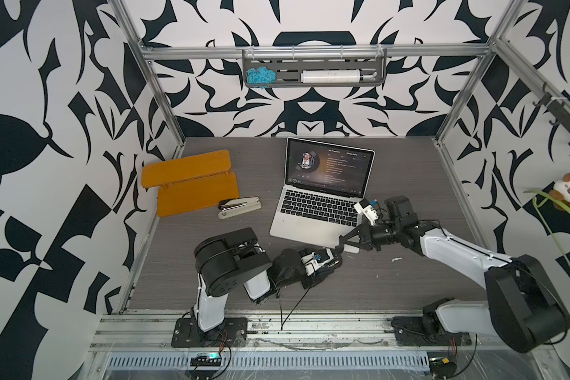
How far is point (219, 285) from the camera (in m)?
0.471
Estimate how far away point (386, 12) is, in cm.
86.4
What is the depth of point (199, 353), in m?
0.725
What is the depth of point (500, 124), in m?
0.916
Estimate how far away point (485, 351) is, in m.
0.725
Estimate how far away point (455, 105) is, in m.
1.112
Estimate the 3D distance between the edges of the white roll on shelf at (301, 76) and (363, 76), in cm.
20.5
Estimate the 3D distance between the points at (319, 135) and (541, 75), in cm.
75.6
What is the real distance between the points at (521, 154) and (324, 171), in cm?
60.5
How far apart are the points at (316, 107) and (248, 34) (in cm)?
38.6
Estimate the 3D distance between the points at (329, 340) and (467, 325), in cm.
34.9
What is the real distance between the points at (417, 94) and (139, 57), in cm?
103.5
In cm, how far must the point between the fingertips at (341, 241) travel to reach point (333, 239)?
10.5
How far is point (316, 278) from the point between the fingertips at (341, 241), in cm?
12.9
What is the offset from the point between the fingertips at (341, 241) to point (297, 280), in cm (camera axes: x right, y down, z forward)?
-13.0, 10.0, -3.9
